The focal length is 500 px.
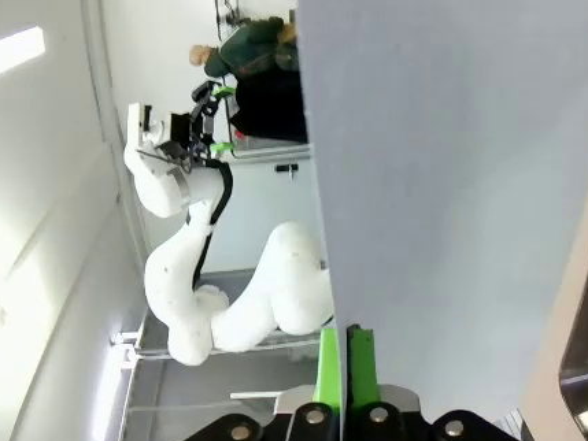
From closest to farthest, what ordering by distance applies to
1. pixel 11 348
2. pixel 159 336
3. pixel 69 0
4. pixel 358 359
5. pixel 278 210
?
pixel 358 359
pixel 11 348
pixel 69 0
pixel 159 336
pixel 278 210

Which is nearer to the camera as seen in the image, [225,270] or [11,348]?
[11,348]

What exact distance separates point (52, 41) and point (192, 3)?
1265 mm

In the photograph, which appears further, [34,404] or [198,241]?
[34,404]

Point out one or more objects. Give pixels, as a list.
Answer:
- held sheet (452, 115)

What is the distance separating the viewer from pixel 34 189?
114.83 inches

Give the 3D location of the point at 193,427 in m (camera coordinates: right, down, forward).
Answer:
(-0.771, 1.541, 3.431)

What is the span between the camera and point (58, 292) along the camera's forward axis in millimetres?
3063

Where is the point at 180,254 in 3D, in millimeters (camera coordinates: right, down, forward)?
(-254, 75, 1083)

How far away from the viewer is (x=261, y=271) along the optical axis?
104.4 centimetres

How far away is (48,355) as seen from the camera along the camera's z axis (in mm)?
2790

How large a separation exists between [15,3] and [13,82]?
54.9cm

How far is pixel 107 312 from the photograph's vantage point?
3960 millimetres

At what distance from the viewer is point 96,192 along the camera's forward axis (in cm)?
400.5

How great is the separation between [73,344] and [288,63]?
2587mm

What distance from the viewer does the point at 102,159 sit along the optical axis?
420.1cm

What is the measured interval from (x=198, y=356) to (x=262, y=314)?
224 millimetres

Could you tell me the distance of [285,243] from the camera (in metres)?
1.018
